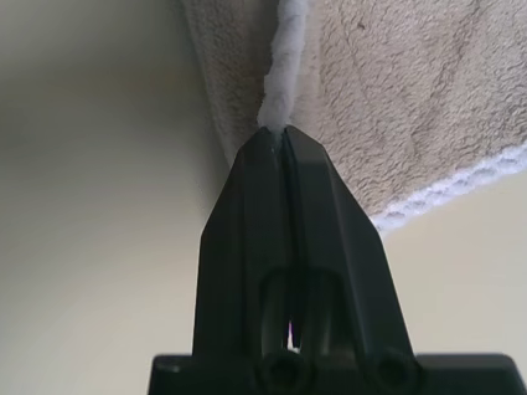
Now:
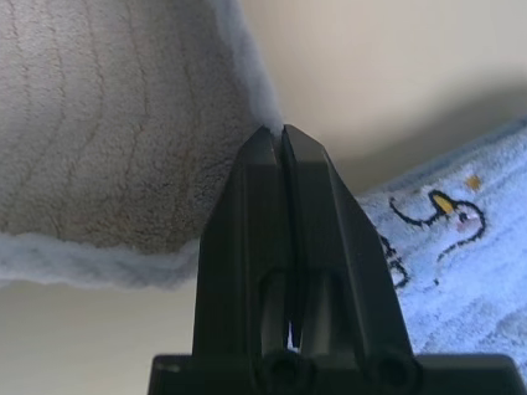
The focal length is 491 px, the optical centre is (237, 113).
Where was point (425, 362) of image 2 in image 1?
on the gripper
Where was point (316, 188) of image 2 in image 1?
on the gripper
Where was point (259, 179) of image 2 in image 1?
on the gripper
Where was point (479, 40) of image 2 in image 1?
out of view
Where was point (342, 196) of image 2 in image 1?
on the gripper
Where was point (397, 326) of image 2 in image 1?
on the gripper
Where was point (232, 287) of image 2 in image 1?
on the gripper
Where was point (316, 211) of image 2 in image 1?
on the gripper
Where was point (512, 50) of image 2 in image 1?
out of view
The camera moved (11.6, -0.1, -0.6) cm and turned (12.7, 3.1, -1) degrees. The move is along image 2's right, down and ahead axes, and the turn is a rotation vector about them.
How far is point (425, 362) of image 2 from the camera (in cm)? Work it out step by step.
Same point in image 1: it moves with the camera, so can't triangulate
Depth ≈ 6.4 cm
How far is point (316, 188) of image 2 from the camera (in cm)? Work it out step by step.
Same point in image 1: it moves with the camera, so can't triangulate
Depth ≈ 9.8 cm
